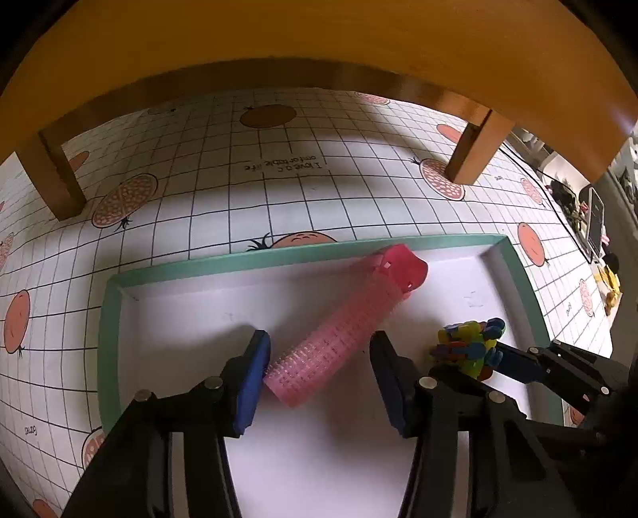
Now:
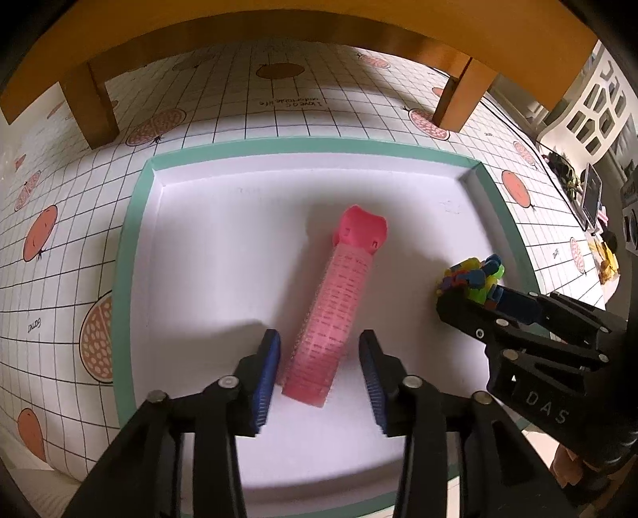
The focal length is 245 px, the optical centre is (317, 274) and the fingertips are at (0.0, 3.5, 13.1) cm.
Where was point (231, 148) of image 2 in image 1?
[210, 264]
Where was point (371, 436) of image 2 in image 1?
out of view
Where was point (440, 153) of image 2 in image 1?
[466, 236]
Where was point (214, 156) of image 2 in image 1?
[191, 273]
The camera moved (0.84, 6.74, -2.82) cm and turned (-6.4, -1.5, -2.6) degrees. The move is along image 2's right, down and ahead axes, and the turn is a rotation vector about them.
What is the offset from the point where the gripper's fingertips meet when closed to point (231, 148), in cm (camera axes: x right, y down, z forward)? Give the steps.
Match in image 1: (210, 264)
Lens distortion: too large to triangulate
Estimated depth ≈ 14.8 cm
Right of the camera ≈ -6.1 cm
Down from the camera ≈ -8.8 cm
From the fingertips = (right, down, depth) - fingertips = (-6.1, -8.8, 14.8) - (0.0, 3.5, 13.1) = (-6.1, -12.3, 1.7) cm
Is that point where the fingertips would close? no
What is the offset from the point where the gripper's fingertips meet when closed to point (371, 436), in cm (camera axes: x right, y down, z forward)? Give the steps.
Match in image 1: out of view, so can't triangulate
Estimated depth ≈ 11.8 cm
Right of the camera ≈ 3.1 cm
Down from the camera ≈ 9.5 cm
From the fingertips = (right, down, depth) - fingertips = (3.1, 9.5, 11.8) - (0.0, 3.5, 13.1) = (3.1, 6.0, -1.3) cm
Is that point where the fingertips would close? no
